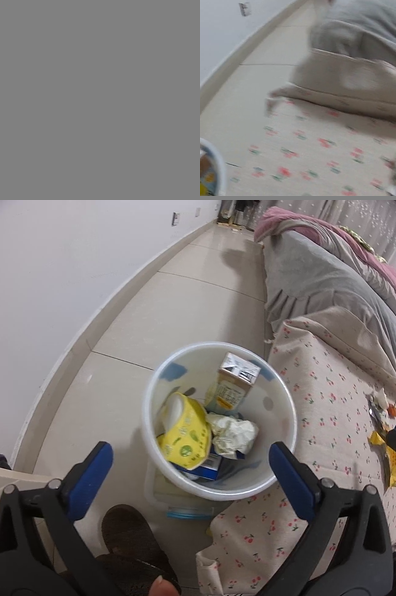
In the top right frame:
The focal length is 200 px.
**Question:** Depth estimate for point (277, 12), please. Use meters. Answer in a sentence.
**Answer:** In this image, the depth of point (277, 12) is roughly 1.573 m.

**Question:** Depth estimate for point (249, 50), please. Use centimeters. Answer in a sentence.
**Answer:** The z-distance from the camera to point (249, 50) is 118.1 cm.

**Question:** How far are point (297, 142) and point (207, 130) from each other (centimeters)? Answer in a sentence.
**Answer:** The 3D distance between point (297, 142) and point (207, 130) comes to 59.8 cm.

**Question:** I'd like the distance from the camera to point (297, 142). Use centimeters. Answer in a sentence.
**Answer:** Point (297, 142) lies at roughly 23.7 cm from the camera.

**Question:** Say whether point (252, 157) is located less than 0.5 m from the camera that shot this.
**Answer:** yes

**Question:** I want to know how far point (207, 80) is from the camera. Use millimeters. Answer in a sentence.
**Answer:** Along the camera's viewing axis, point (207, 80) is 858 mm out.

